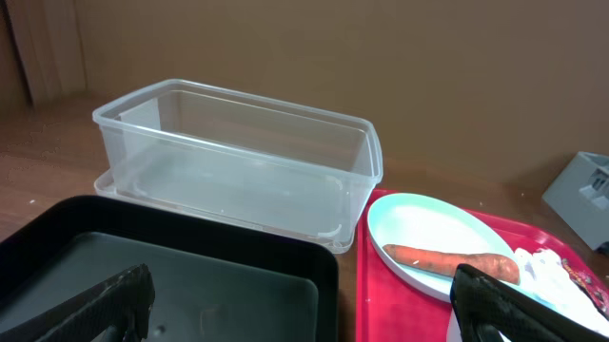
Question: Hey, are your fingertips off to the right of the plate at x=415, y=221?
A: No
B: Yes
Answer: A

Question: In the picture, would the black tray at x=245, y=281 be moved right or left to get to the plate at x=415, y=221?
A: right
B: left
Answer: A

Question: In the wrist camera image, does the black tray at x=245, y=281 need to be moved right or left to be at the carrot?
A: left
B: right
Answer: B

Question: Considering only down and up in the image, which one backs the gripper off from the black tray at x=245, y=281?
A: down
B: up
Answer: B

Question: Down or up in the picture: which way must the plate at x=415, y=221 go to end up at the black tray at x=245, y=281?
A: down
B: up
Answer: A

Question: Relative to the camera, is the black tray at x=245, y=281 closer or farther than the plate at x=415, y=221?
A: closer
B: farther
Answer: A

